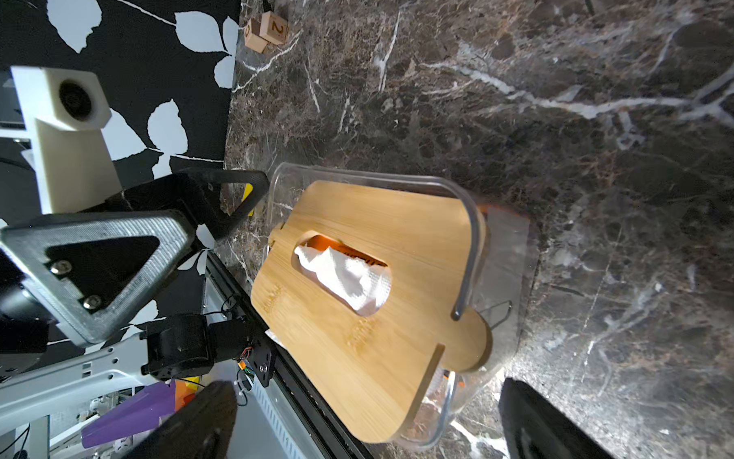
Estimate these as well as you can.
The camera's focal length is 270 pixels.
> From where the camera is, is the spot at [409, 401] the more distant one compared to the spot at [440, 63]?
No.
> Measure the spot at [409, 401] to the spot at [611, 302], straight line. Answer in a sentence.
The Euclidean distance from the spot at [409, 401] to the spot at [611, 302] measures 13.6 cm.
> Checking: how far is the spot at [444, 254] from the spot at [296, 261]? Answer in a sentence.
The direct distance between the spot at [444, 254] and the spot at [296, 261] works out to 12.4 cm.
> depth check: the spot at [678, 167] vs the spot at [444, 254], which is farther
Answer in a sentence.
Of the spot at [678, 167] and the spot at [444, 254], the more remote from the camera is the spot at [678, 167].
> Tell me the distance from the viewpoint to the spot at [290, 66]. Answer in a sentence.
The camera is separated from the spot at [290, 66] by 42.5 cm.
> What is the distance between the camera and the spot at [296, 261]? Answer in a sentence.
The range from the camera to the spot at [296, 261] is 20.8 cm.
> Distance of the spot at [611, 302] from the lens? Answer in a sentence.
The photo places the spot at [611, 302] at a depth of 15.8 cm.
